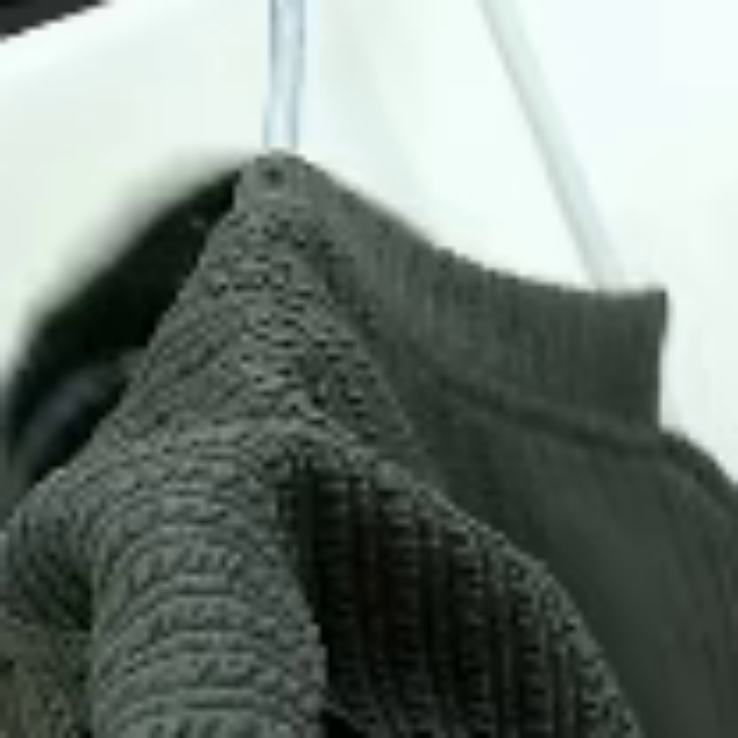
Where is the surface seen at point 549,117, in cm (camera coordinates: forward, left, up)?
(117.5, -12.5, 17.5)

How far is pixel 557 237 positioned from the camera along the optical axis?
1.22 m

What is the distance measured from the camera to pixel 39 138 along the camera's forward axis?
121.6 centimetres

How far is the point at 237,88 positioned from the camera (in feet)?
4.13

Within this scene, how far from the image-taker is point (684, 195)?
1.19m

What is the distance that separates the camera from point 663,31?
118.3cm

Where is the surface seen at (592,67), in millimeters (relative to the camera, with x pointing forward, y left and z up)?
(1193, -156, 212)

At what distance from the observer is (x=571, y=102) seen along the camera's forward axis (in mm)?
1190

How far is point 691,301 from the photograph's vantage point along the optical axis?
1.20m

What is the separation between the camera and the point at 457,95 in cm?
121.8

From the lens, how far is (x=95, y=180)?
4.029 feet

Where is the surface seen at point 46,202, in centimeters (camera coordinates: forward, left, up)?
(121.5, 24.1, 12.5)
